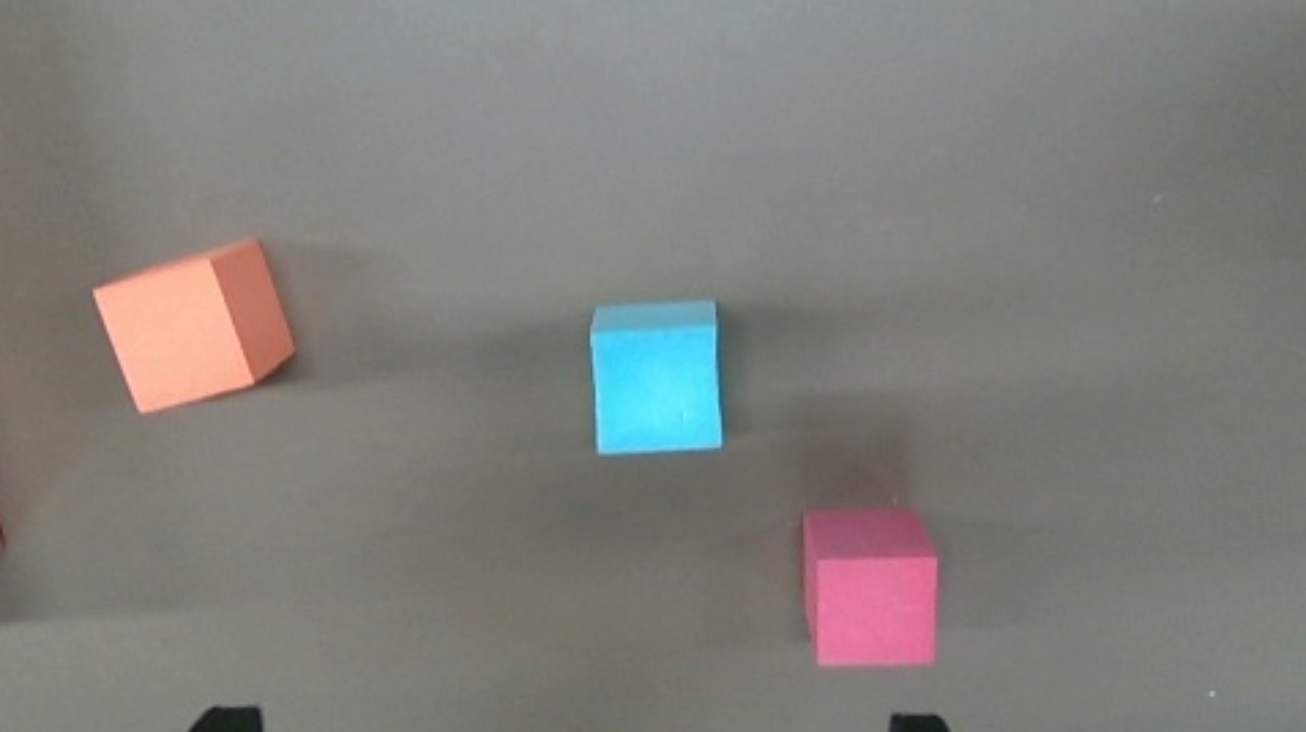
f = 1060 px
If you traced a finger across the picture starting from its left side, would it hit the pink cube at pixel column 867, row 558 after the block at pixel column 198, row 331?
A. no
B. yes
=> B
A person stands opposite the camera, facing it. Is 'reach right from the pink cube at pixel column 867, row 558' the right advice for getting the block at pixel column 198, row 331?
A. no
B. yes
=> B
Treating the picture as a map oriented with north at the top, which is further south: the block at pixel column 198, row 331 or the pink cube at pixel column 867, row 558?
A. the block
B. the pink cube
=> B
